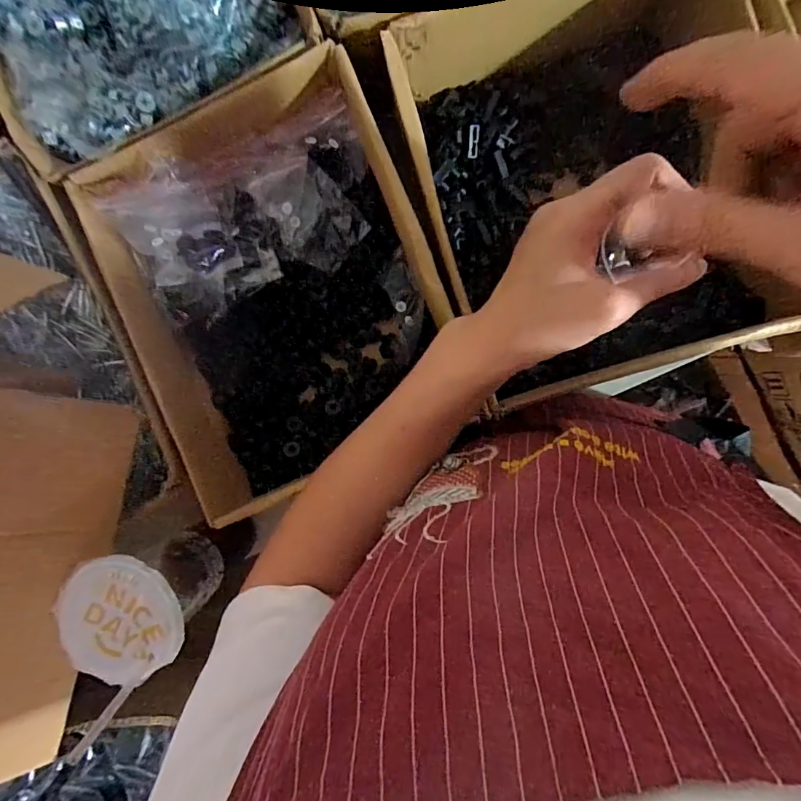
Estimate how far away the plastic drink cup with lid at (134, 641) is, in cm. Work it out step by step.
Opposite edges: (207, 538), (64, 761)
Real size ≈ 20.0 cm
Size in pixels = sqrt((207 - 64)^2 + (761 - 538)^2) = 265 px
Focal length ≈ 440 px
Distance = focal length * real size / size in pixels = 440 * 20.0 / 265 = 33.2 cm
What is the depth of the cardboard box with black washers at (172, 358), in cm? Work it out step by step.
Opposite edges: (154, 136), (302, 486)
Real size ≈ 34.5 cm
Size in pixels = sqrt((302 - 154)^2 + (486 - 136)^2) = 380 px
Distance = focal length * real size / size in pixels = 440 * 34.5 / 380 = 39.9 cm
